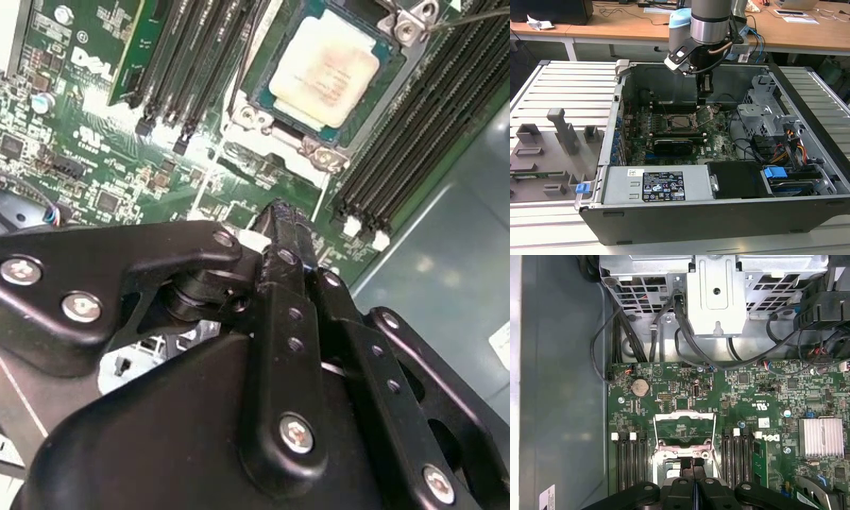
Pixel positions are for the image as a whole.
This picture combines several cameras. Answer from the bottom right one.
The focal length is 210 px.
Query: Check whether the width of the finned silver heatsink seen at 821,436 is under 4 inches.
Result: Yep.
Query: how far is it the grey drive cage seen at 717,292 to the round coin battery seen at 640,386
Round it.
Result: 5 inches.
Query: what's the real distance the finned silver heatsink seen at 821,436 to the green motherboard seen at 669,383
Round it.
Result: 7 inches.
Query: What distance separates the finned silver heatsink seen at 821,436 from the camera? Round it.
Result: 9 inches.
